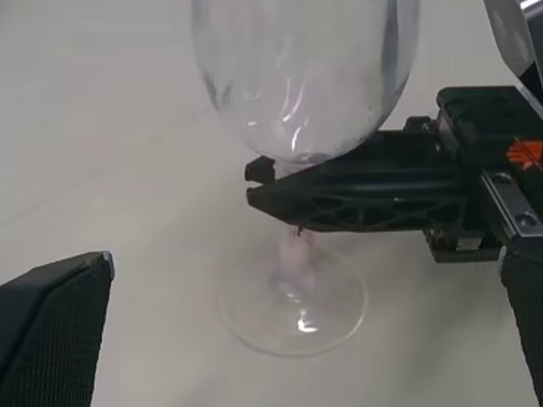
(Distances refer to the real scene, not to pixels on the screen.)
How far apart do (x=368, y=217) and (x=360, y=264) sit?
0.244 ft

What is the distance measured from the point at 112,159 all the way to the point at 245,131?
0.552ft

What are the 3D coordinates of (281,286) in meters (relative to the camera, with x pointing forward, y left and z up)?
(0.259, -0.004, -0.038)

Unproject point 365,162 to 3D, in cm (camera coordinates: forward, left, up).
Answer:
(20.3, -3.2, 1.4)

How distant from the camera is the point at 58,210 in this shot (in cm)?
29.4

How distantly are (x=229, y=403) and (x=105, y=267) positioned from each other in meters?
0.14

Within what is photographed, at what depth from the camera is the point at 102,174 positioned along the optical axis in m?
0.32

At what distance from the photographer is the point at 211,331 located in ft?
0.79

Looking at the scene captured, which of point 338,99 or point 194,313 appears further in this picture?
point 194,313

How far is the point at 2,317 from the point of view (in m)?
0.07

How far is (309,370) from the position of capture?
228mm

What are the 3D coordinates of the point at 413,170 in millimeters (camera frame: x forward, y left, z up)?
(198, -48, 11)

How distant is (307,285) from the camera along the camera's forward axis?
0.26 m

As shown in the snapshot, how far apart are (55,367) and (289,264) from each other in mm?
194

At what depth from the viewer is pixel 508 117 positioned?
0.656 feet

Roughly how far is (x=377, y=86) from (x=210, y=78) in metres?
0.05

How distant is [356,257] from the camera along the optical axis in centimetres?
27.3

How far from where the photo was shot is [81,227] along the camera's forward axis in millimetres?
285

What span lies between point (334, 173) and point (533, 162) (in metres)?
0.06
